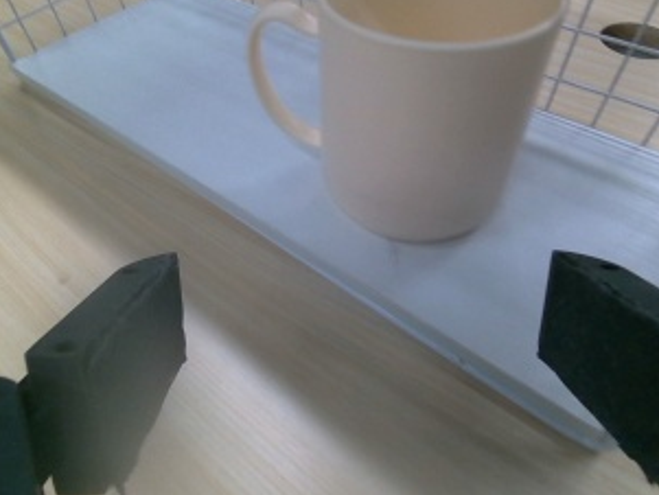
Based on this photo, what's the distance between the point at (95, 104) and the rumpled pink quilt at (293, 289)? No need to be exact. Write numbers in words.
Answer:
No rumpled pink quilt in this image.
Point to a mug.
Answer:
(428, 119)
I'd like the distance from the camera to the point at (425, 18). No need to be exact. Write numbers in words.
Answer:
Twenty centimetres.
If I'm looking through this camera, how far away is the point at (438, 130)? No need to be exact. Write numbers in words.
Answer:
Sixteen centimetres.
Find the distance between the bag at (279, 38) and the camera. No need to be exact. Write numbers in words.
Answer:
No bag in this image.
